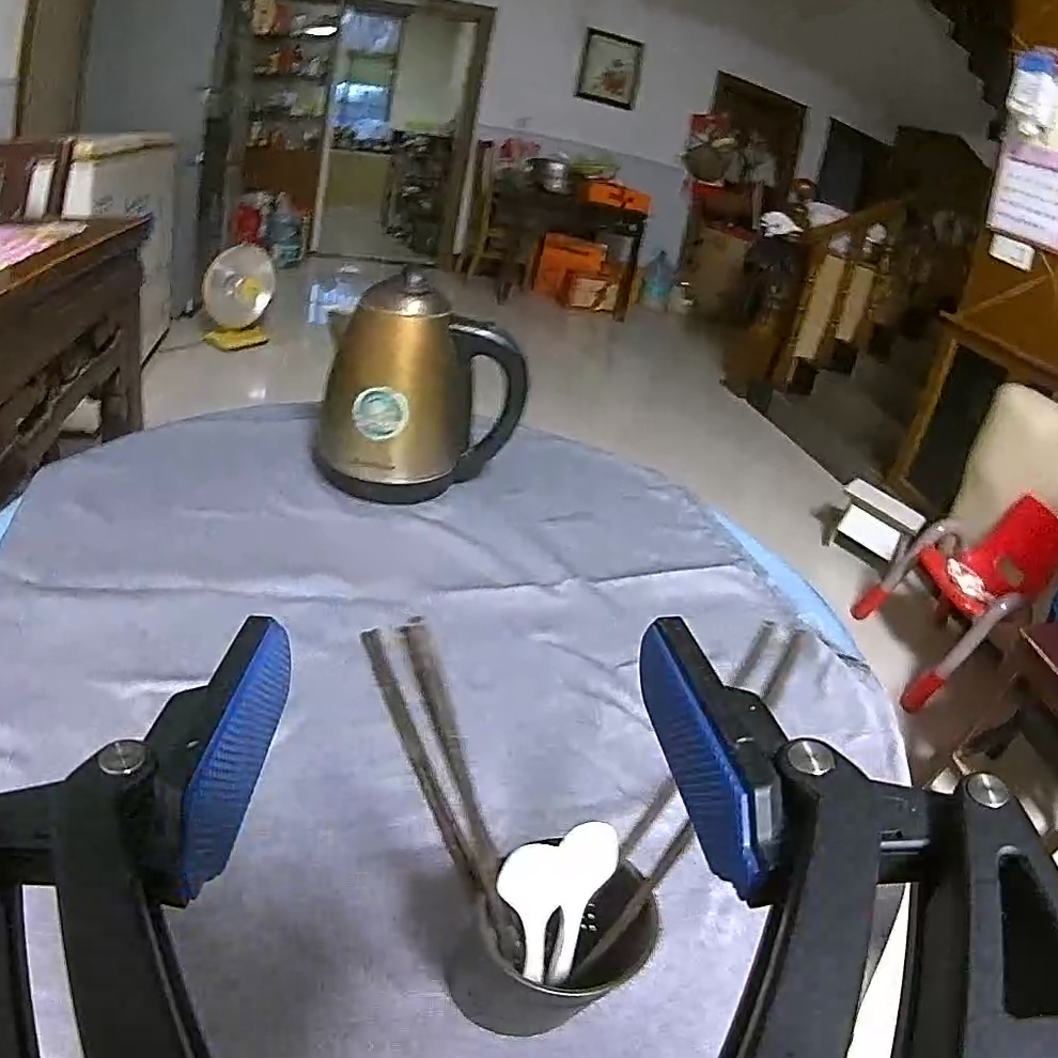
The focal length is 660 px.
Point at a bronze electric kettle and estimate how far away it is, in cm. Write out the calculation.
Position in the image: (398, 393)
Opposite edges: (342, 489), (471, 320)
Size in the image = sqrt((471 - 342)**2 + (489 - 320)**2) = 213 px
True size ~ 21.9 cm
Distance = focal length * true size / size in the image = 660 * 21.9 / 213 = 67.9 cm
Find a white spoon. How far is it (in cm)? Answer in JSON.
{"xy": [588, 856], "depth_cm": 24.1}
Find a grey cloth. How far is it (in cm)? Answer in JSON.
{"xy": [137, 553], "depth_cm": 53.0}
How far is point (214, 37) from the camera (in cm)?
227.8
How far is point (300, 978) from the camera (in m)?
0.253
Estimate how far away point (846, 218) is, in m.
2.825
